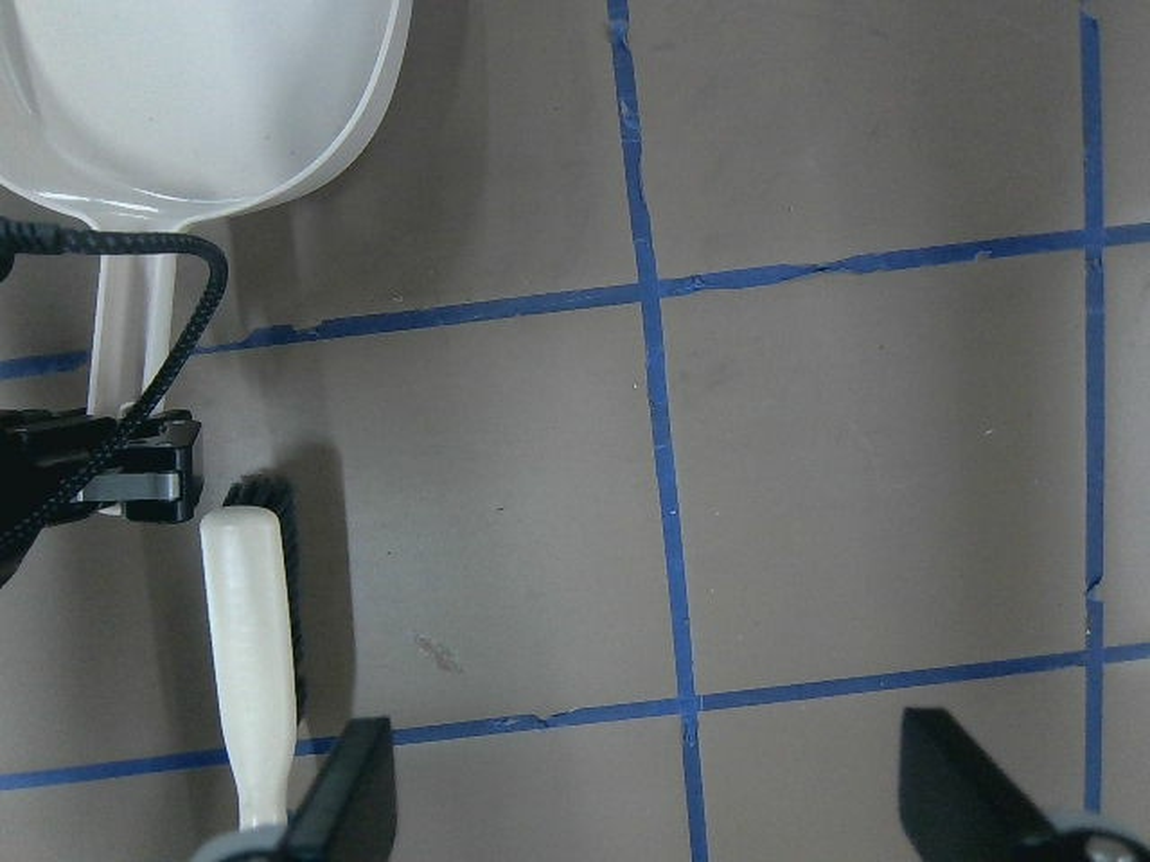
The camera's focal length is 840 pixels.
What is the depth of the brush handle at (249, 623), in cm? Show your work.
Real size ≈ 16.5 cm
Edges: (238, 507), (269, 824)
Size in pixels = √((269 - 238)² + (824 - 507)²) = 319 px
Distance from the camera = focal length × real size / size in pixels = 840 × 16.5 / 319 = 43.4 cm
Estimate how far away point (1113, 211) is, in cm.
43.7
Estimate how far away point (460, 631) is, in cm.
47.7
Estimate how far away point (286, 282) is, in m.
0.441
